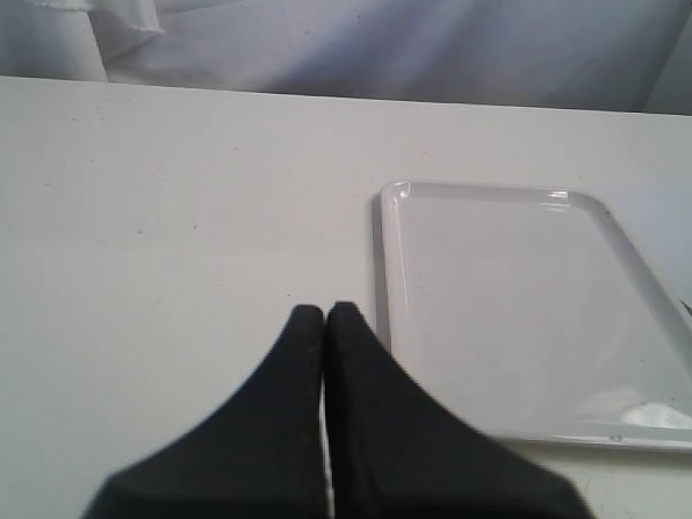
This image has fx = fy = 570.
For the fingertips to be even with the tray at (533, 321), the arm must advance twenty-three centimetres.
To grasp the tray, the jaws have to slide right.
